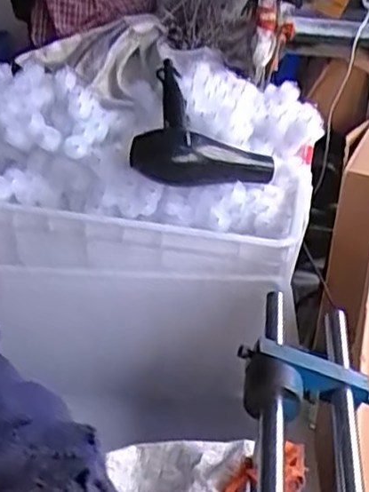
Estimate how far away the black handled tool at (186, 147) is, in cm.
112.7
